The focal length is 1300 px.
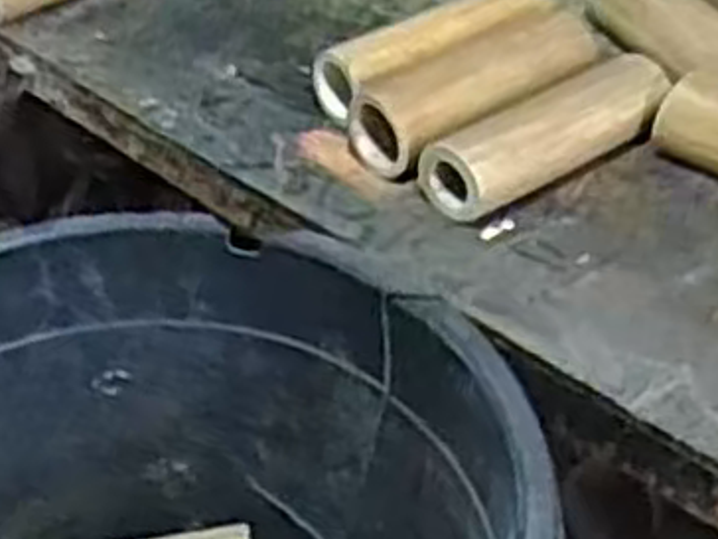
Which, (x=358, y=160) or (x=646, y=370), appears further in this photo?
(x=358, y=160)

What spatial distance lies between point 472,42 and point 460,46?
1.0 cm

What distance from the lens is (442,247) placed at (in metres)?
0.84

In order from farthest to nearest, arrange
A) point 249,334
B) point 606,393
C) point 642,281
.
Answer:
point 249,334 > point 642,281 > point 606,393

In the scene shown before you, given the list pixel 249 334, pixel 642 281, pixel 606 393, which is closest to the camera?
pixel 606 393

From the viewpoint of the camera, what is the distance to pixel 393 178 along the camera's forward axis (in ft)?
2.96

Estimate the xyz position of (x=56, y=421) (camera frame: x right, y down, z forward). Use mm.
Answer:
(-223, 113, 942)

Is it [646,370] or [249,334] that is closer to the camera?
[646,370]

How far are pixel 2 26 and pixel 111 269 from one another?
32.3cm

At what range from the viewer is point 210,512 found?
1.01m

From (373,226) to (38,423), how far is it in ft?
0.96

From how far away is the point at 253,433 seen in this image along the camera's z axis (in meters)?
0.96

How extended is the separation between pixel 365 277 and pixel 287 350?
10.8cm

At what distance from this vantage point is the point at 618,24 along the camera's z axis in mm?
1021

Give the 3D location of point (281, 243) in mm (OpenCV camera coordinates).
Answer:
(-51, -17, 847)

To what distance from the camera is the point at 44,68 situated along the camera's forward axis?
3.472ft

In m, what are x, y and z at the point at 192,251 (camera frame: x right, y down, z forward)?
(-0.113, -0.012, 0.879)

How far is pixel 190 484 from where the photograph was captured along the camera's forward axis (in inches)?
39.33

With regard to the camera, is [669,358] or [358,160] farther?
[358,160]

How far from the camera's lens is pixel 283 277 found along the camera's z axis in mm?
859

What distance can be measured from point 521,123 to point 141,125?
0.30 meters

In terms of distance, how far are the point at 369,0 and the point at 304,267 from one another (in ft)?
1.20

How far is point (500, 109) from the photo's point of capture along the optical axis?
2.926 ft
